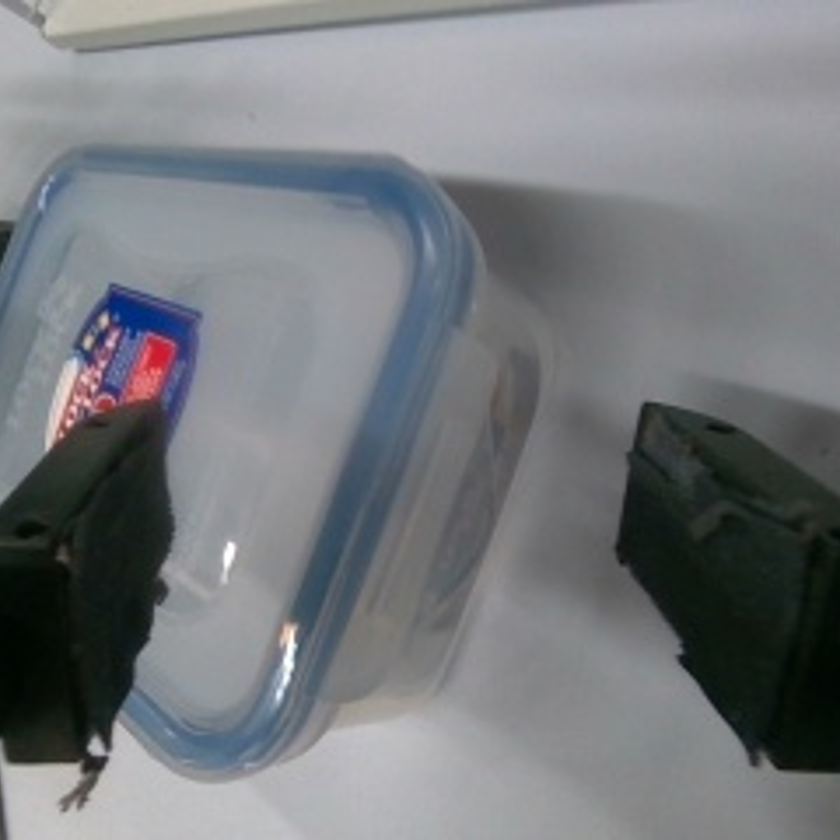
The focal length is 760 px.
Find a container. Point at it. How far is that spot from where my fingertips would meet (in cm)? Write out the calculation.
Where the fingertips would meet: pixel (380, 463), depth ≈ 11.2 cm
Container: pixel (253, 288), depth ≈ 12.0 cm
Forward = object depth - fingertip depth = 12.0 - 11.2 = 0.8 cm
Right of the fingertips ≈ -1.9 cm
Down from the fingertips ≈ -2.7 cm
Straight-line distance = √(forward² + right² + down²) = √(0.8² + (-1.9)² + (-2.7)²) = 3.4 cm
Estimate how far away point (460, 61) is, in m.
0.171
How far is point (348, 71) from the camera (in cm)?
19.3
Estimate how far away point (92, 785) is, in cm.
19.3
